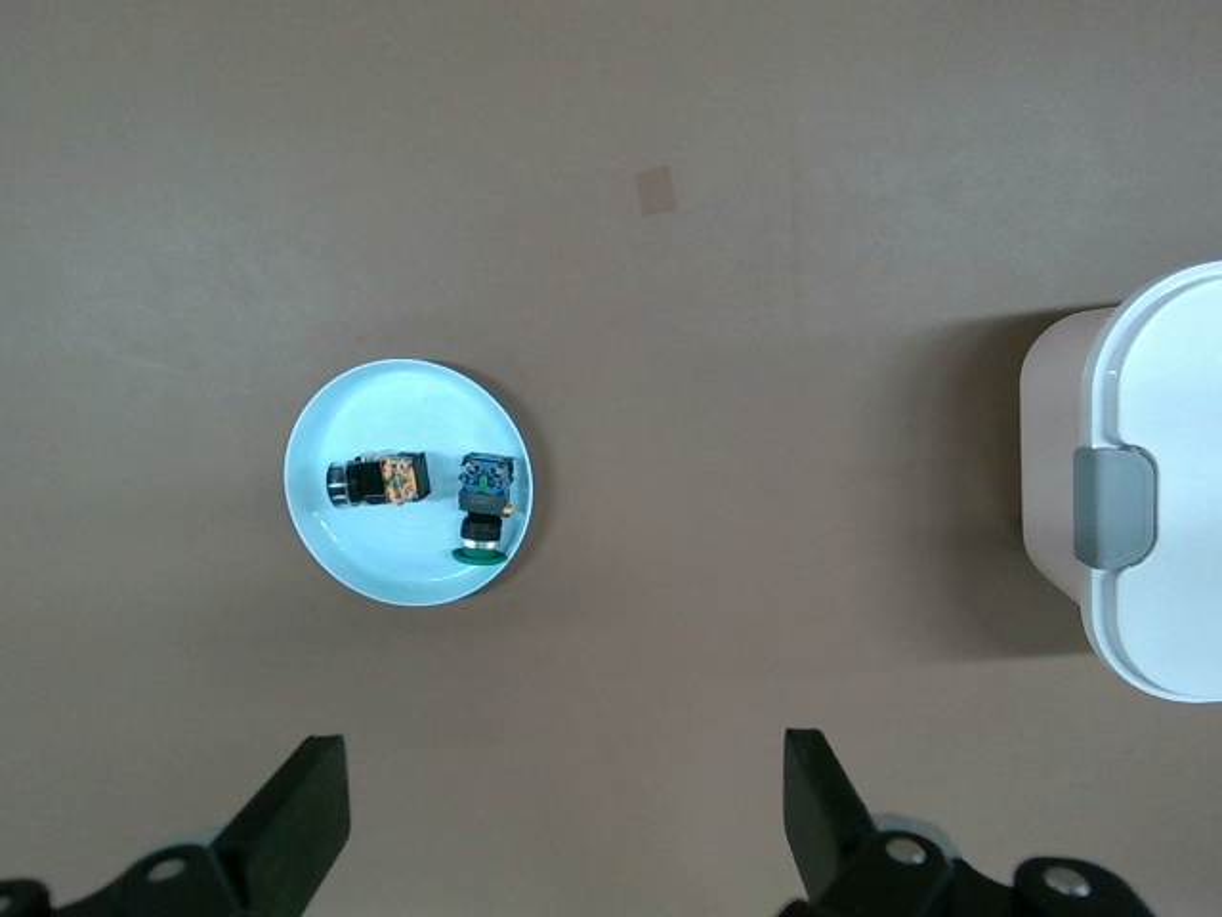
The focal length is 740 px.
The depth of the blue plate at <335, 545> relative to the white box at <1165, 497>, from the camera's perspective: farther.
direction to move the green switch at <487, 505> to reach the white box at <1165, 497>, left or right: right
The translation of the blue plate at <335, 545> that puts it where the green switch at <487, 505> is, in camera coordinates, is 0.123 meters right, 0.032 meters up and 0.033 meters back.
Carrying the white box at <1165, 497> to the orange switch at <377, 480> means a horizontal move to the left in the frame.
